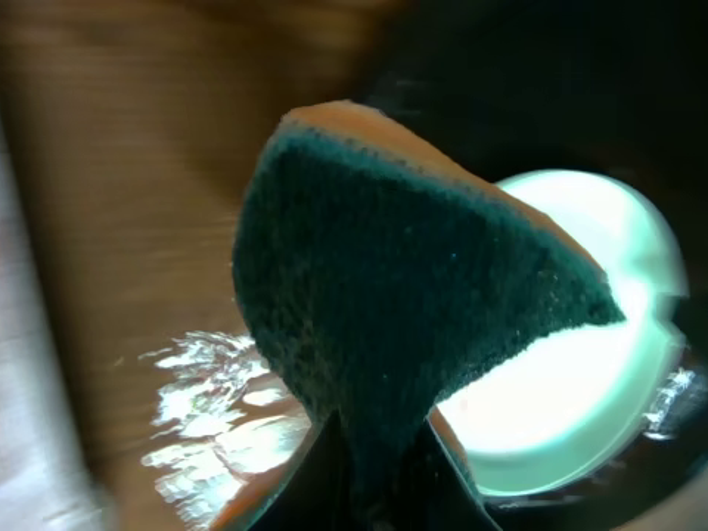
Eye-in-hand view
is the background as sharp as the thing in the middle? no, the background is quite blurry while the thing in the middle is clearer.
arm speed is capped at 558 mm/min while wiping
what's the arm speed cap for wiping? 558 mm/min
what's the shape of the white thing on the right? it's round, with a curved rim.
So how far away from us is pixel 98,273 in this picture in millimeters? Just the number. 212
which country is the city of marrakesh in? morocco
What depth would a depth sensor at the camera report for the sponge at pixel 403,280 in millimeters? Just the number. 97
Report the depth value at pixel 74,105. (Unit: millimeters) Just the number. 196
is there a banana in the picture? no, there isn't
